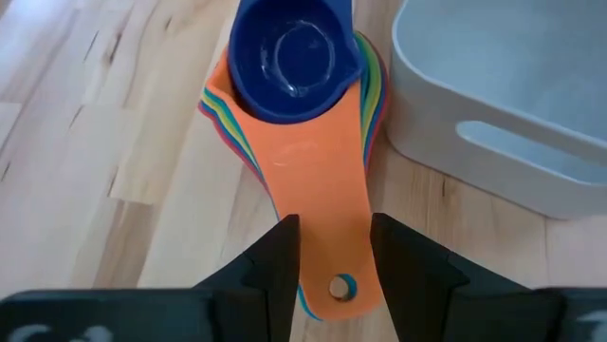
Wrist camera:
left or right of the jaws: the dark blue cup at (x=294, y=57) left
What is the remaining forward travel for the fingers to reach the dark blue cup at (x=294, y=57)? 4.6 cm.
